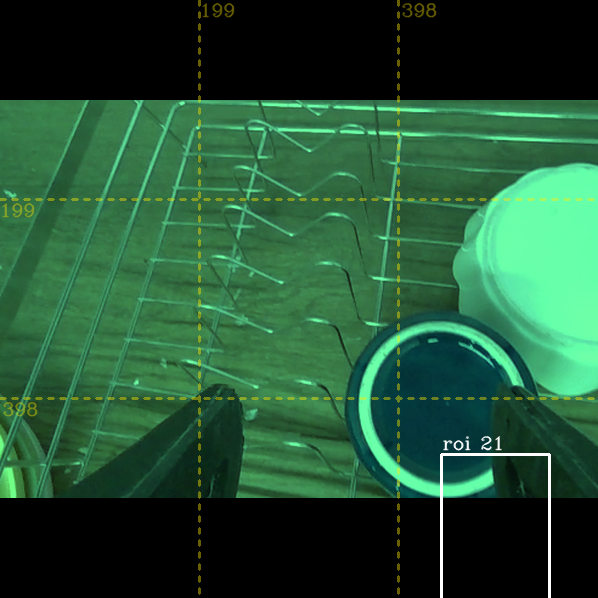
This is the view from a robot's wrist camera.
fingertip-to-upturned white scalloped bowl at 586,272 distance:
0.21 m
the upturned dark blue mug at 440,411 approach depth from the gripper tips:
0.08 m
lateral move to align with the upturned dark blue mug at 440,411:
right: 0.03 m
